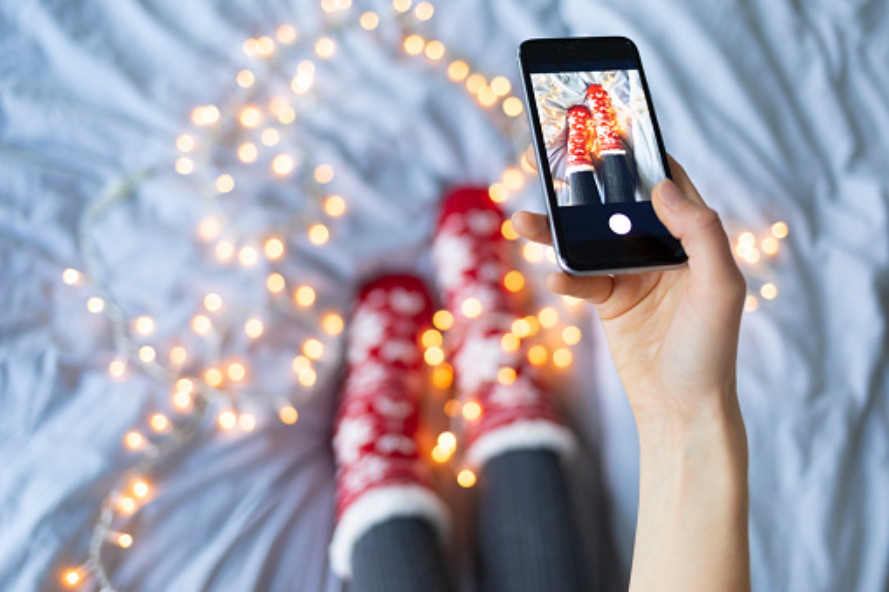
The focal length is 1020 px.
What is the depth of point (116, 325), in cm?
77.5
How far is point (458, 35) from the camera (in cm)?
89.5
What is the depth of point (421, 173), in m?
0.874
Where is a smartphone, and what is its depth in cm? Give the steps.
Position in the image: (598, 154)
Endpoints: (570, 39), (624, 271)
Size in pixels = √((624 − 570)² + (271 − 39)²) = 238 px
Physical size ≈ 14.5 cm
Distance from the camera = focal length × physical size / size in pixels = 1020 × 14.5 / 238 = 62.1 cm
